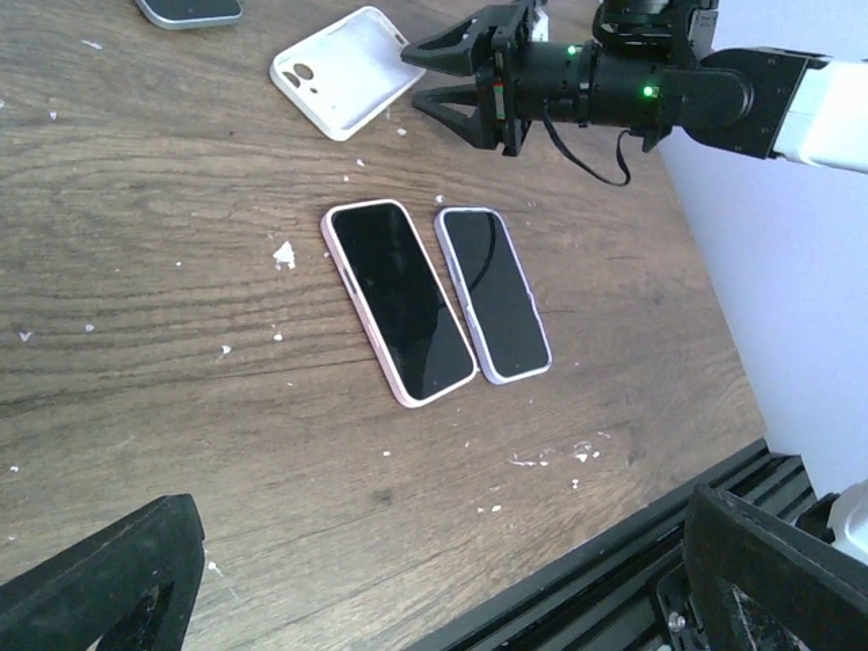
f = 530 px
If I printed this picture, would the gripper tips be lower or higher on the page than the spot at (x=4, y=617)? The gripper tips are higher in the picture.
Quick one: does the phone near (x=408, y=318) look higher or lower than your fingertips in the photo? In the photo, the phone near (x=408, y=318) appears higher than the fingertips.
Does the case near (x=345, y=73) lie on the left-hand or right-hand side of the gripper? The answer is left.
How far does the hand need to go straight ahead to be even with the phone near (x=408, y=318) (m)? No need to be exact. Approx. 0.28 meters.
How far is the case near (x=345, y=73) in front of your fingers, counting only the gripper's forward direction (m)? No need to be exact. 0.41 meters ahead.
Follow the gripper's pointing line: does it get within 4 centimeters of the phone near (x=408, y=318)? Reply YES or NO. NO.
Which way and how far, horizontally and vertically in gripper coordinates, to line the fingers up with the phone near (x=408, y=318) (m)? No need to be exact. You'd move 0.02 meters left and 0.08 meters down.
